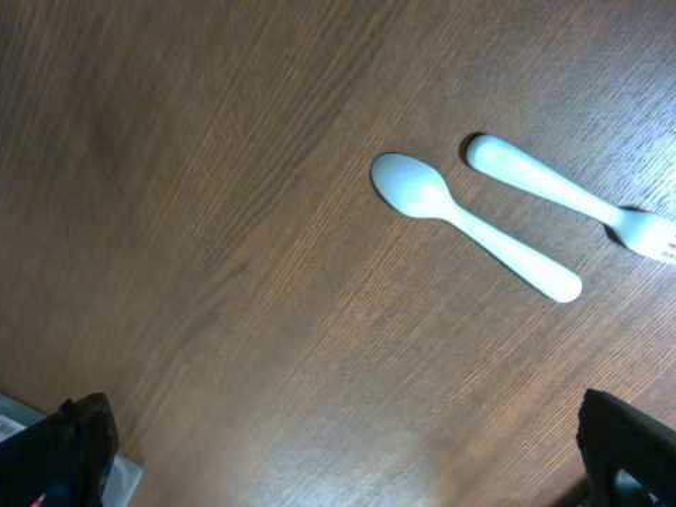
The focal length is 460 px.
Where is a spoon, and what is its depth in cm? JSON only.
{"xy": [410, 183], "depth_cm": 28.2}
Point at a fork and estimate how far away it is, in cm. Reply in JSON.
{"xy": [654, 237], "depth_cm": 27.7}
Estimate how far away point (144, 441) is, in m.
0.392
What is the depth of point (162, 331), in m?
0.351
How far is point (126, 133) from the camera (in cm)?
30.0
